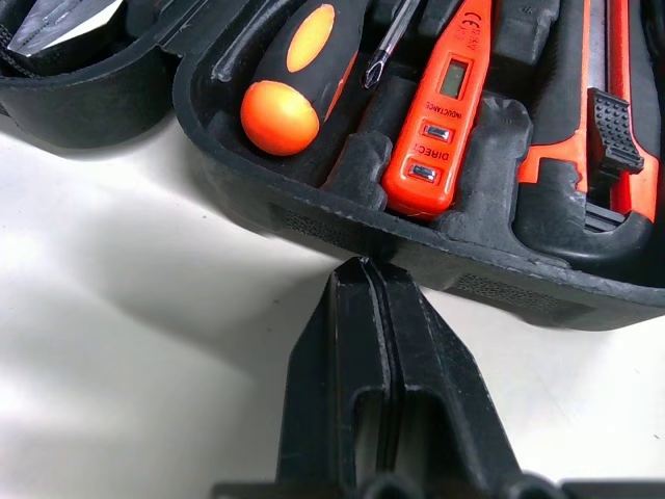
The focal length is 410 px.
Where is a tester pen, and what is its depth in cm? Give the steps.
Pixel: (441, 115)
Edge pixels: (414, 98), (475, 115)
Size in pixels = √((475 - 414)² + (115 - 98)²) = 63 px
Actual size ≈ 1.7 cm
Depth = focal length × actual size / size in pixels = 410 × 1.7 / 63 = 11.1 cm
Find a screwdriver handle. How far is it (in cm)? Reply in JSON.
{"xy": [296, 83], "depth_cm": 10.5}
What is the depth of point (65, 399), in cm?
8.9
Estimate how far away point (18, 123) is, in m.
0.104
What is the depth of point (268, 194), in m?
0.089
